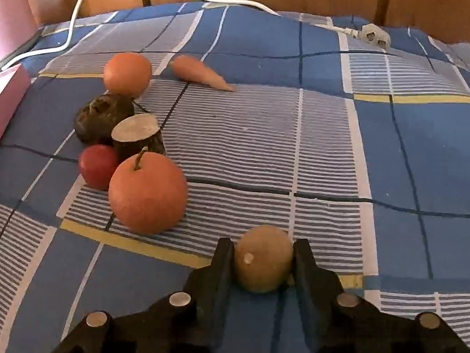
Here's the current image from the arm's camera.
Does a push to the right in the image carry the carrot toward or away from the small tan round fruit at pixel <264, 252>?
toward
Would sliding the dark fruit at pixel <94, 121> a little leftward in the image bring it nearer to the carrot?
no
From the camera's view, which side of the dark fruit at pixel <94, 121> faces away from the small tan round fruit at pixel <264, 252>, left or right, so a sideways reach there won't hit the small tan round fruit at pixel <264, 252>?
left
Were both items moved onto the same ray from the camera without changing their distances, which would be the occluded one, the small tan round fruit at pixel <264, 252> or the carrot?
the carrot
